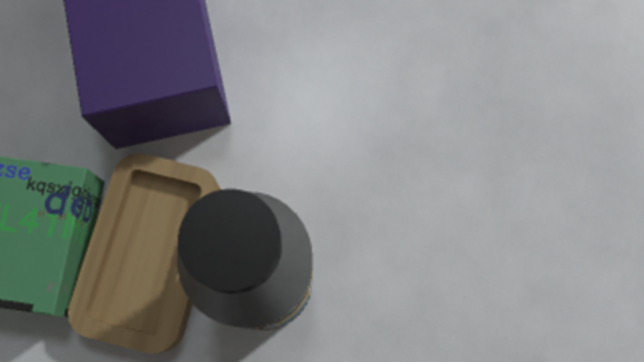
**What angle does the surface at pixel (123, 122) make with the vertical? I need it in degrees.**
0°

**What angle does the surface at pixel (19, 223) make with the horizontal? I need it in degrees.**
0°

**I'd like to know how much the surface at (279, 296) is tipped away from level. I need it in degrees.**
69°

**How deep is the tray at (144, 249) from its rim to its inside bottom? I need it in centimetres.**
0.8cm

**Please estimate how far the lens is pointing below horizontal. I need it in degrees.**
77°

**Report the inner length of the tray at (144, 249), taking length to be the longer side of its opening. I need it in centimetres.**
7.7cm

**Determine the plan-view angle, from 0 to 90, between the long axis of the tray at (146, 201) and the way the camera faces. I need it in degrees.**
10°

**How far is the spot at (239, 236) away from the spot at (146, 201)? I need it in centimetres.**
16.1cm

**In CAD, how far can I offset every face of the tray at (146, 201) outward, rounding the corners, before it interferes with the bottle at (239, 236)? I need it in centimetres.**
0.8cm

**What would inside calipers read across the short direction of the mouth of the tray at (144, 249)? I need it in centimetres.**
3.8cm

